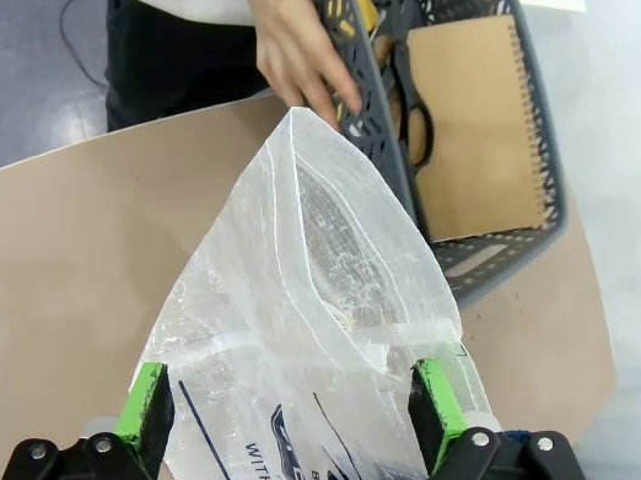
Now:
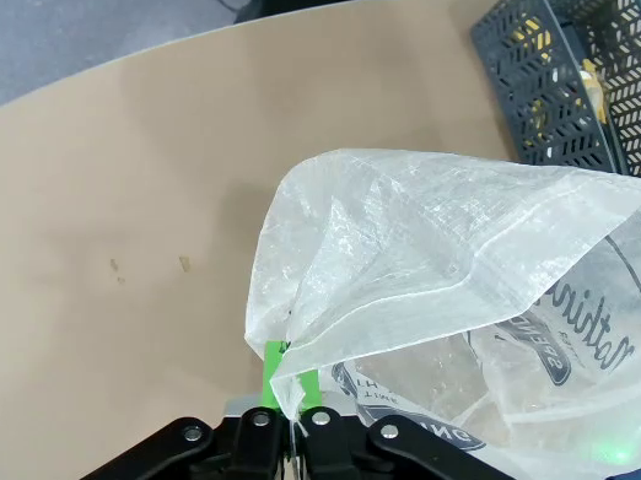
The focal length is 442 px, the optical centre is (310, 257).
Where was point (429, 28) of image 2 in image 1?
[237, 148]
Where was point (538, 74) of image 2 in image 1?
hidden
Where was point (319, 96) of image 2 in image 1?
[93, 252]
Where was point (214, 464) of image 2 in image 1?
on the gripper
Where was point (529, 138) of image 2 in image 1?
hidden
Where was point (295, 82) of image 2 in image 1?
[66, 237]
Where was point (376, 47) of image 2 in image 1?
[166, 181]
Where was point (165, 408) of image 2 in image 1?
out of view
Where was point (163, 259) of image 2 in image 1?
out of view
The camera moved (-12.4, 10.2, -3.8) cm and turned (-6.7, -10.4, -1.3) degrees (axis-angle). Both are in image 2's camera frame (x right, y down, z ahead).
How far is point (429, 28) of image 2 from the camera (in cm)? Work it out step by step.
Match in image 1: (237, 148)
Lens distortion: too large to triangulate
Depth: about 43.4 cm
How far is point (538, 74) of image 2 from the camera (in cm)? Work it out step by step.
Match in image 1: hidden, so can't triangulate
Depth: about 37.4 cm
